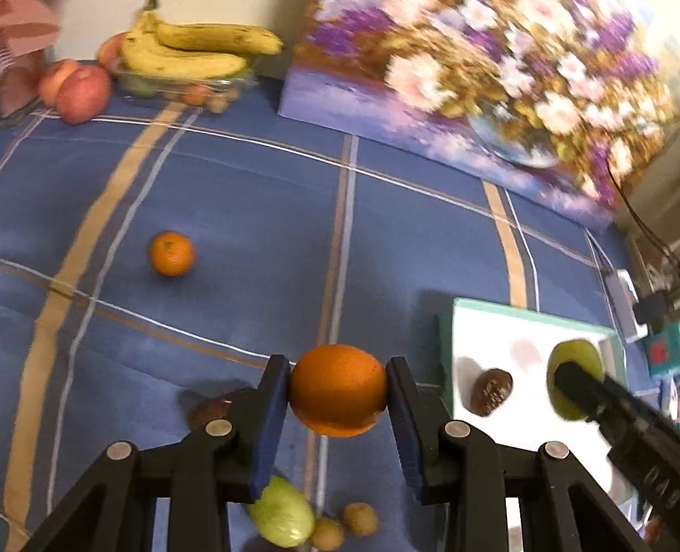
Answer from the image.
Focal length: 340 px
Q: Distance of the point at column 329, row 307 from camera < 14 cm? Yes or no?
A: No.
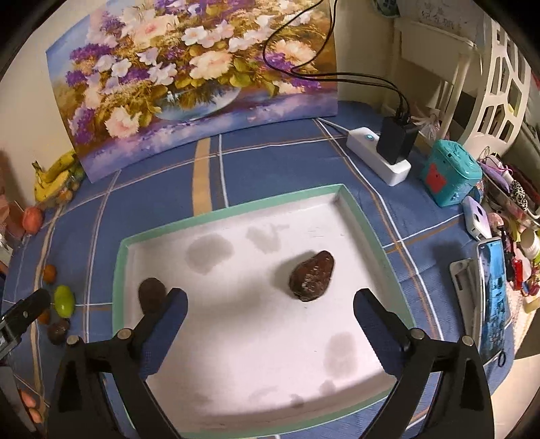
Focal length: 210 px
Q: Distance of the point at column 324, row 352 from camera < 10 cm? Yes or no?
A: No.
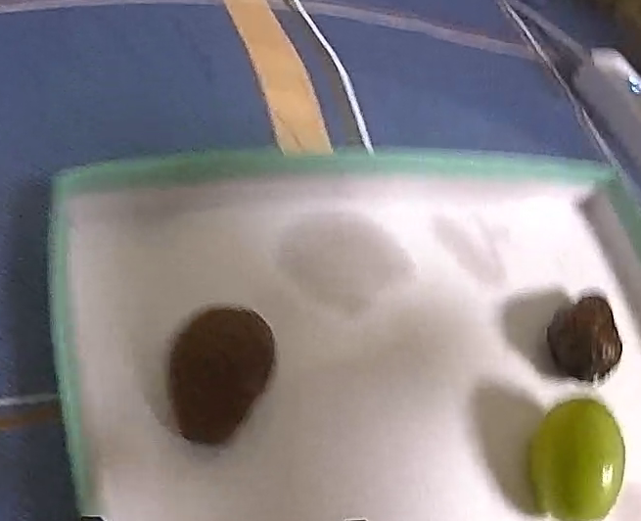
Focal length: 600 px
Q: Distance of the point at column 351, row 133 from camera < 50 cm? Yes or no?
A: Yes.
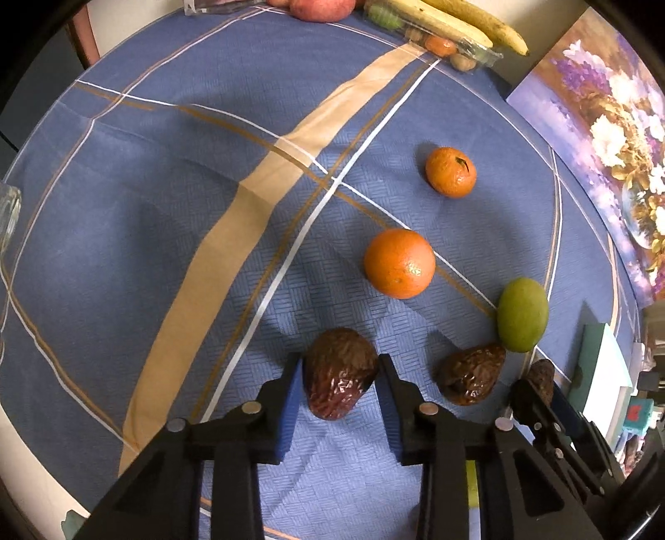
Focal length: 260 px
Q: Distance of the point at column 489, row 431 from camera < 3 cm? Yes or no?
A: No.
